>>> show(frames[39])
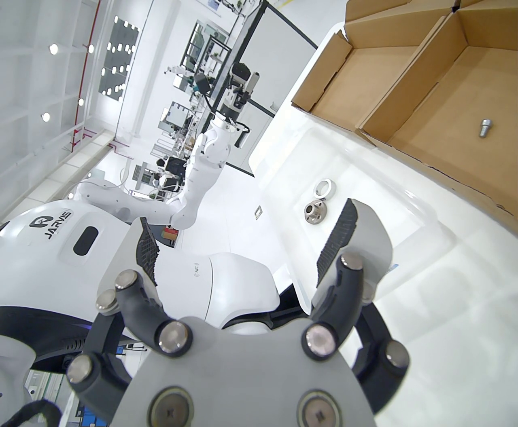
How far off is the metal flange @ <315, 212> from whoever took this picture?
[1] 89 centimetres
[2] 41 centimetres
[2] 41 centimetres
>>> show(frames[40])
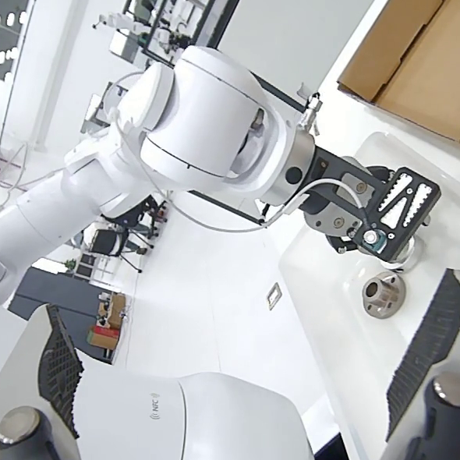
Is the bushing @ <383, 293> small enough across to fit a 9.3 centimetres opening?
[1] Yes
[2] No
[1] Yes
